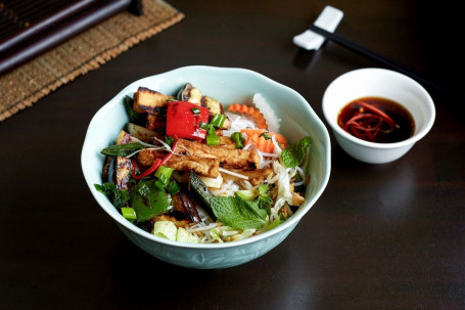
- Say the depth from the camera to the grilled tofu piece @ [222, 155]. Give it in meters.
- Roughly 0.568m.
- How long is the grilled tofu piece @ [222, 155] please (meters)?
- Roughly 0.059m.
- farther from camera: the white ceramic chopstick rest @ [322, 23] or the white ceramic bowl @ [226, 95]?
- The white ceramic chopstick rest.
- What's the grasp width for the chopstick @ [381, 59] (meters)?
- Roughly 0.007m.
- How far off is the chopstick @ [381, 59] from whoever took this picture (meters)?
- Roughly 0.710m.
